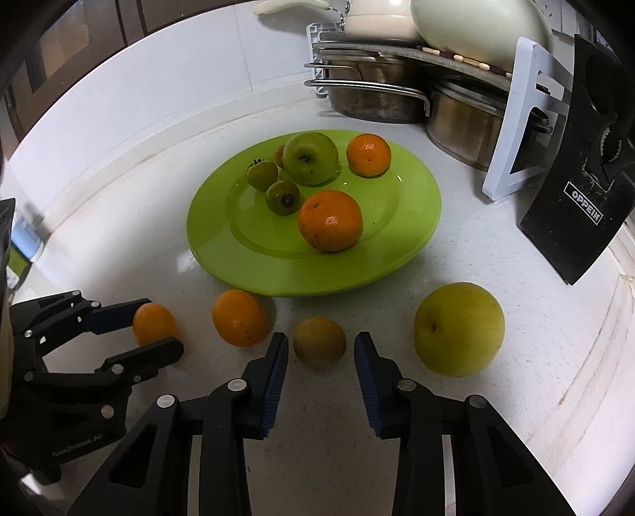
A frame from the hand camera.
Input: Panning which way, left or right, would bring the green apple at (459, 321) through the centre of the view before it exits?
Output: right
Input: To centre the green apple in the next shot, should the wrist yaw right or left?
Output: right
